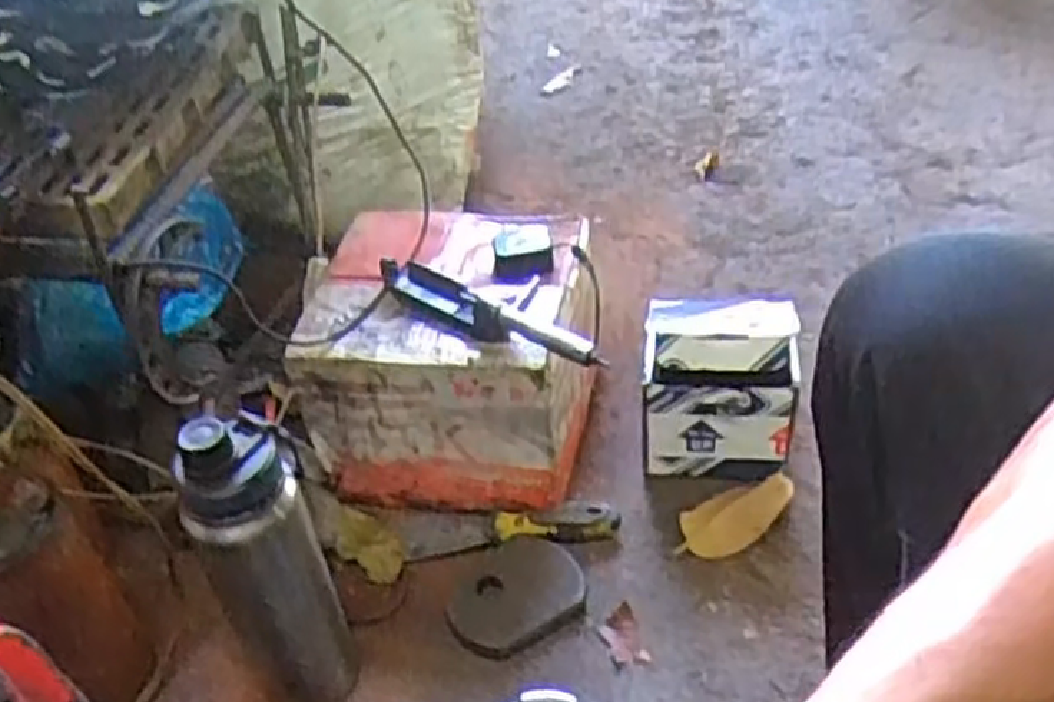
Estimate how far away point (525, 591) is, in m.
0.878
